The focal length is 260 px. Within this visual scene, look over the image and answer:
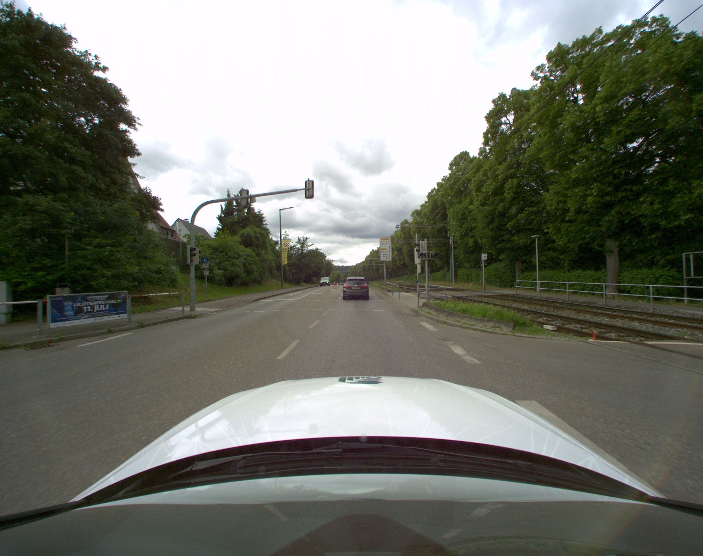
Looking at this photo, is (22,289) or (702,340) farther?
(22,289)

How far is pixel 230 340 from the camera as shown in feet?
21.4

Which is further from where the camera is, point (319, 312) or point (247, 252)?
point (247, 252)

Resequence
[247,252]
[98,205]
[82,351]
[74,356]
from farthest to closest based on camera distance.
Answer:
[247,252] → [98,205] → [82,351] → [74,356]

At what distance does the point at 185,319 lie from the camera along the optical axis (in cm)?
1052

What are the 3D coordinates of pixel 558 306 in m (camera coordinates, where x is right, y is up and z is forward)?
(9.31, -1.36, 12.15)

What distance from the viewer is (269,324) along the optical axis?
8.75 metres

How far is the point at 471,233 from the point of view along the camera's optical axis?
2797 centimetres

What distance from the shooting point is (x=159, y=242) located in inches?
617

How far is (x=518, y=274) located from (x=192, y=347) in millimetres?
24081

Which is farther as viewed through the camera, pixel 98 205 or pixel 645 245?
pixel 645 245

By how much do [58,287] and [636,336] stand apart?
18.8m

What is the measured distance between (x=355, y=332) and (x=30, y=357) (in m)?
7.09

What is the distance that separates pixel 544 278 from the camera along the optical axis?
19167 mm

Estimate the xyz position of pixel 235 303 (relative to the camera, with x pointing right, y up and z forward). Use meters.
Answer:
(-7.85, -1.70, 17.08)

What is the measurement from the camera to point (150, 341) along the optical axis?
6774mm

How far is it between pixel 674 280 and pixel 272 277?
3961 cm

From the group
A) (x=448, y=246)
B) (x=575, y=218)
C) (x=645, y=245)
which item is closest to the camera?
(x=645, y=245)

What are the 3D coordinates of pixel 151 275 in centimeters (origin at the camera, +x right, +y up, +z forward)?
(-1226, 7, 1572)

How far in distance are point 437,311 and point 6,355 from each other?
11795 millimetres

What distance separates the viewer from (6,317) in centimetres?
893

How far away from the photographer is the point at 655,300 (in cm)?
1239

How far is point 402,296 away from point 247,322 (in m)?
11.8
